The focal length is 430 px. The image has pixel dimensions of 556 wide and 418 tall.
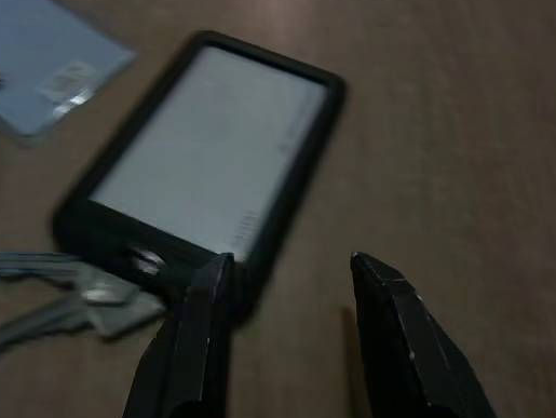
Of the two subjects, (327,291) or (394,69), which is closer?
(327,291)

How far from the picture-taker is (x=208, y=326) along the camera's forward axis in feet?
0.265

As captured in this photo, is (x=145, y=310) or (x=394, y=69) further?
(x=394, y=69)

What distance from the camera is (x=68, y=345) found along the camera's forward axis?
0.122 meters

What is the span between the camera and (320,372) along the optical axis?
0.409 feet

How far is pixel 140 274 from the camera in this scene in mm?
130

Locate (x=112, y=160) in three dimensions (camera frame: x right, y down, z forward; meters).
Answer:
(-0.057, -0.017, 0.149)

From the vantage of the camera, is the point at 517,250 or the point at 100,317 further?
the point at 517,250

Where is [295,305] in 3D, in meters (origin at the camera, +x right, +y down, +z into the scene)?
(0.005, 0.030, 0.134)

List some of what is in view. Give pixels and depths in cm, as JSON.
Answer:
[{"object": "black-framed tag", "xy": [202, 164], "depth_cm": 15.0}]

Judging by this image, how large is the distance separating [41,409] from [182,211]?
0.069 m

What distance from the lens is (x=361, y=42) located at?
7.72 inches

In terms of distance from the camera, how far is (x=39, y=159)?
15.2 cm

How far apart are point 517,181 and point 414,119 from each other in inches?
1.76

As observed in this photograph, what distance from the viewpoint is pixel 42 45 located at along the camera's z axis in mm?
178

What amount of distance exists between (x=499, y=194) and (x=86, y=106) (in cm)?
15.8

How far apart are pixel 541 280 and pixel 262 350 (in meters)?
0.095

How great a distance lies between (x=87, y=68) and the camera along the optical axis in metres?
0.174
